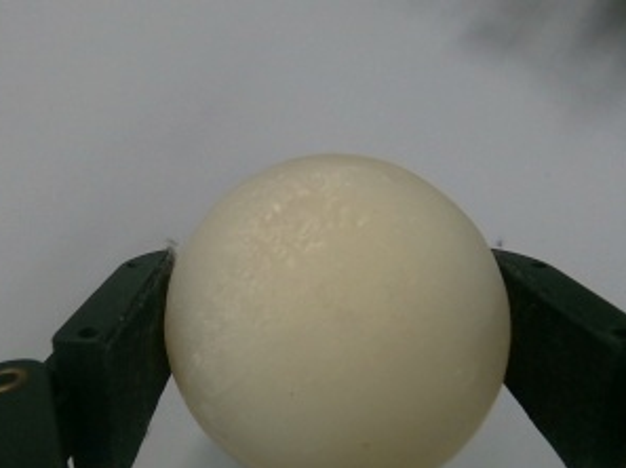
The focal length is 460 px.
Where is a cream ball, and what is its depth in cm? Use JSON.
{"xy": [338, 310], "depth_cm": 7.4}
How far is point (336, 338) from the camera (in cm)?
7.3
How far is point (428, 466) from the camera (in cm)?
7.6
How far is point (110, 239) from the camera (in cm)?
18.6
